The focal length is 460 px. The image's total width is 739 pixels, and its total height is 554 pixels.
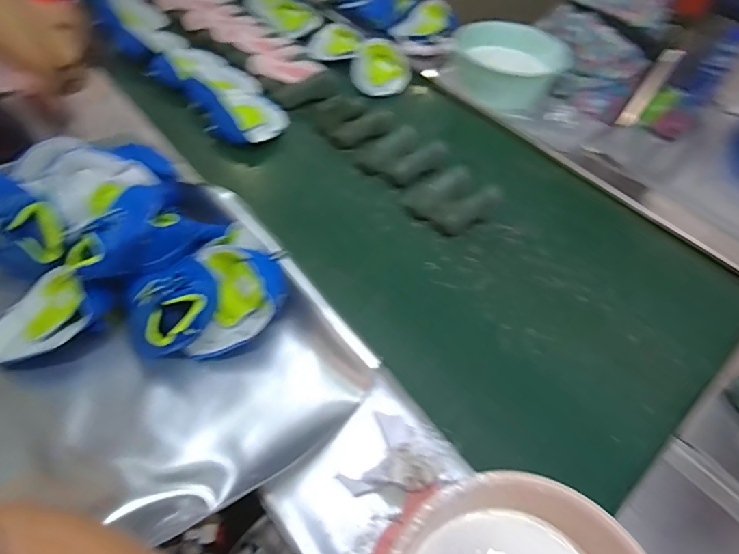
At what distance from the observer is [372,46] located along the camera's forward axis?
133.6cm

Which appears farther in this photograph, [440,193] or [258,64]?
[258,64]

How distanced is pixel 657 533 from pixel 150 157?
102.2cm

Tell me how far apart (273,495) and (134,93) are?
109.2 centimetres

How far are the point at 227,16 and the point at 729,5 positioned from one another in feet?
6.267

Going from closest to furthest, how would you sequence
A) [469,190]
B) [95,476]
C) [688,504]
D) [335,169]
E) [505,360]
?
[95,476] < [688,504] < [505,360] < [469,190] < [335,169]

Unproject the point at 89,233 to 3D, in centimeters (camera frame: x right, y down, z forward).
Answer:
(-40.0, -6.2, 66.3)

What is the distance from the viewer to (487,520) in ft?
1.776

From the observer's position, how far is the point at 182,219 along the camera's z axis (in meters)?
0.699

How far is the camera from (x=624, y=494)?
65.8 cm

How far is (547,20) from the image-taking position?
1455mm

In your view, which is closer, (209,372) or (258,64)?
(209,372)

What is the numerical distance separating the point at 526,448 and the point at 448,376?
0.569 ft

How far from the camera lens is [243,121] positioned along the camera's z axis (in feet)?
3.677

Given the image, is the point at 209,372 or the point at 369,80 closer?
the point at 209,372

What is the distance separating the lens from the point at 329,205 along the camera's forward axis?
40.39 inches

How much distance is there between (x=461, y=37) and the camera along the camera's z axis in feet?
4.808

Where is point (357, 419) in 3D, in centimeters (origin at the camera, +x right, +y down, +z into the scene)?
(-1.7, 21.2, 67.6)

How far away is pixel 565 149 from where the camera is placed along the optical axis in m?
1.266

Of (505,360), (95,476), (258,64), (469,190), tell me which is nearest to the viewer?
(95,476)

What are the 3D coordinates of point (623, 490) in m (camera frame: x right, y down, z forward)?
(0.374, 0.315, 0.661)

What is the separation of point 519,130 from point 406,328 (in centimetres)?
81.2

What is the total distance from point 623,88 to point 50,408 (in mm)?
1637
